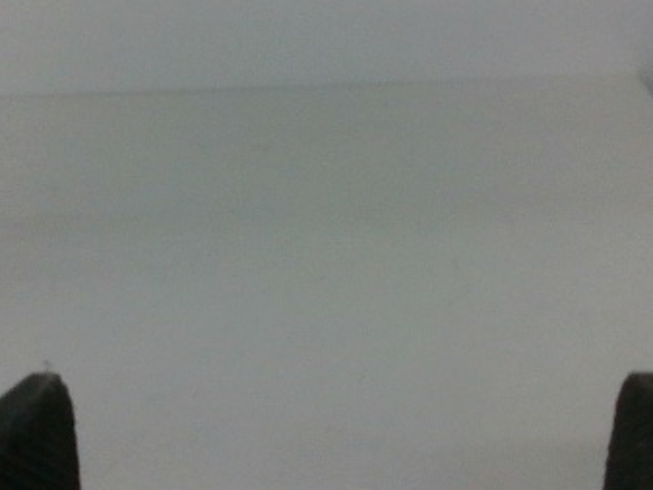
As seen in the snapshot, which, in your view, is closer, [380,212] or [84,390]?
[84,390]

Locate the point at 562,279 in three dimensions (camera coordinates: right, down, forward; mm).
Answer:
(115, 17, 434)

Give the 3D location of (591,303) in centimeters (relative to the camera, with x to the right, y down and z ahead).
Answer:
(12.4, 2.7, 41.8)

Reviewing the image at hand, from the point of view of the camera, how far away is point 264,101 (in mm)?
614

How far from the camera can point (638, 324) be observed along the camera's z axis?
405 mm

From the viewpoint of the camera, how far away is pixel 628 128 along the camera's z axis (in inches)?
22.40

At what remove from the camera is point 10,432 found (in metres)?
0.097

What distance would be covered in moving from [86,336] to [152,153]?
17.9 cm

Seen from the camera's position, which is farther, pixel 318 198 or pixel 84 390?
pixel 318 198

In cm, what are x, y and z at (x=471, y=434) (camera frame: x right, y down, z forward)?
(5.7, 7.5, 35.4)

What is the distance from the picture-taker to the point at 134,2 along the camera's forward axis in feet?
1.995

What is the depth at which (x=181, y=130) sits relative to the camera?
1.891 ft

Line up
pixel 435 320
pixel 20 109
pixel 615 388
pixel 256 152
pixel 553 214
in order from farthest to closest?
pixel 20 109, pixel 256 152, pixel 553 214, pixel 435 320, pixel 615 388

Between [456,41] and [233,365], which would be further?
[456,41]

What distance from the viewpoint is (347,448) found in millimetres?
348

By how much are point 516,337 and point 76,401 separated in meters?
0.194

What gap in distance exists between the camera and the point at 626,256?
448 millimetres

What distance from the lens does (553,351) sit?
0.391 m

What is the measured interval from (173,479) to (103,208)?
8.18 inches

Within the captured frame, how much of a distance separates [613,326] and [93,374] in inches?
9.16

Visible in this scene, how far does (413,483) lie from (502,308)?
112 millimetres

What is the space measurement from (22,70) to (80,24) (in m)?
0.060

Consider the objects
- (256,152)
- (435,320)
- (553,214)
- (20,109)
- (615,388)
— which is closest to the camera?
(615,388)
